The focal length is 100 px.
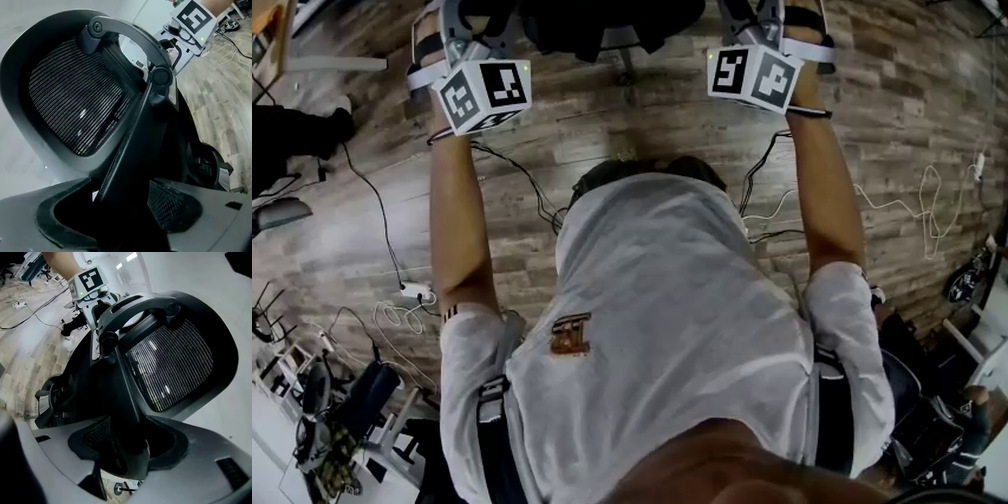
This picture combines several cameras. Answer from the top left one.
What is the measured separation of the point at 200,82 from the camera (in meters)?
2.025

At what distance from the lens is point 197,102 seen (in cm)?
183.1

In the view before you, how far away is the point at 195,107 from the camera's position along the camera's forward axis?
1823 mm

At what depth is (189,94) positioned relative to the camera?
7.352 ft

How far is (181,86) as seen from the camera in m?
2.775
